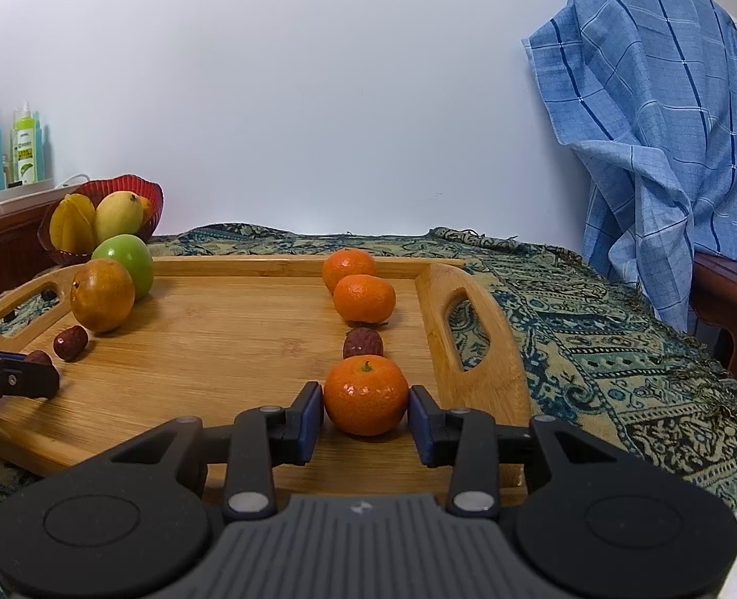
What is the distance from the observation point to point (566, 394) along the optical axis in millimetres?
197

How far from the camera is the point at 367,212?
0.691m

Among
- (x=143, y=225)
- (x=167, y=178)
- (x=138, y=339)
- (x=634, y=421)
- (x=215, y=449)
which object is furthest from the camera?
(x=167, y=178)

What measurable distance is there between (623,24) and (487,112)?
1.054 feet

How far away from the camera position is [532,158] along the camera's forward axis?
0.644 m

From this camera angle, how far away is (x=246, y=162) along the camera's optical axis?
26.10 inches

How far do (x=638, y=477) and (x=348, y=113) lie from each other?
0.685 meters

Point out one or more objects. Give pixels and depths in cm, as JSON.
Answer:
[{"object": "tray", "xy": [238, 341], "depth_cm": 23.4}, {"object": "date", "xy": [363, 344], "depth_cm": 19.9}]

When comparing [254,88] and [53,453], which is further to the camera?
[254,88]

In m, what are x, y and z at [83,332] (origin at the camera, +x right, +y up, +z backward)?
(-0.194, -0.023, -0.210)

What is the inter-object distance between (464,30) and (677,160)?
44.0cm

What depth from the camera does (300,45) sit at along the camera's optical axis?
0.582 meters

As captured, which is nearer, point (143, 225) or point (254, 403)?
point (254, 403)

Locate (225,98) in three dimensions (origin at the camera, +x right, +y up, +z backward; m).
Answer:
(-0.267, 0.376, -0.618)

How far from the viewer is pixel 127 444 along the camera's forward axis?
7.0 centimetres

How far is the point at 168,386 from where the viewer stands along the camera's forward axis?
7.37 inches

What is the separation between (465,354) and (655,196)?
1.439 feet

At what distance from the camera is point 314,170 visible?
2.188 feet
